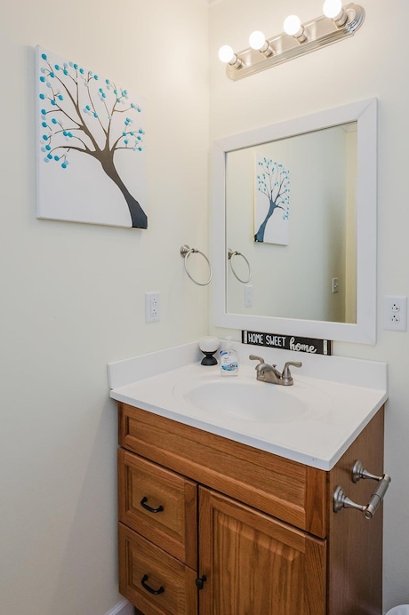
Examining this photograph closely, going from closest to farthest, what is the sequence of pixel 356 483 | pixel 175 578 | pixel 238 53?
1. pixel 356 483
2. pixel 175 578
3. pixel 238 53

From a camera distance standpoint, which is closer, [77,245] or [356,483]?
[356,483]

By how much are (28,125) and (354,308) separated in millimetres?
1213

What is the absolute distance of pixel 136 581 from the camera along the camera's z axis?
1.36 m

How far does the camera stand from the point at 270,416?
133 cm

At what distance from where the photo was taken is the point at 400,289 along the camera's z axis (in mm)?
1207

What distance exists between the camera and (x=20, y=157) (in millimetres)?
1100

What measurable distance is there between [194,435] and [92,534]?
0.60 metres

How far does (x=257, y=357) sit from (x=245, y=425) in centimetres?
44

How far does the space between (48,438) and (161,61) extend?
1.49 metres

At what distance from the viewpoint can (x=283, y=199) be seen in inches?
60.3

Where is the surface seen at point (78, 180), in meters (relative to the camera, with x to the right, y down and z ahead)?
(-0.41, -0.42, 1.22)

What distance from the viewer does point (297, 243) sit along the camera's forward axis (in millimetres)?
1506

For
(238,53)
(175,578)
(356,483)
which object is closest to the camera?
(356,483)

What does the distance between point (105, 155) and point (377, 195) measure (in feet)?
3.17

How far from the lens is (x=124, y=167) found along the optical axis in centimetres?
136

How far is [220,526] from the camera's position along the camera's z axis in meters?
1.06

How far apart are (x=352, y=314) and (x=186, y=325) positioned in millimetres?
730

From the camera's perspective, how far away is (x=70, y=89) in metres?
1.19

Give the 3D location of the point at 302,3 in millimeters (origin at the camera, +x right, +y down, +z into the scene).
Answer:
(387, -1190, 1386)

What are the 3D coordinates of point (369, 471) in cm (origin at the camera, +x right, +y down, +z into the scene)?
(53, 52, 114)

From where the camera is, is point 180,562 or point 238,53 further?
point 238,53

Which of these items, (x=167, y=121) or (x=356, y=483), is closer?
(x=356, y=483)
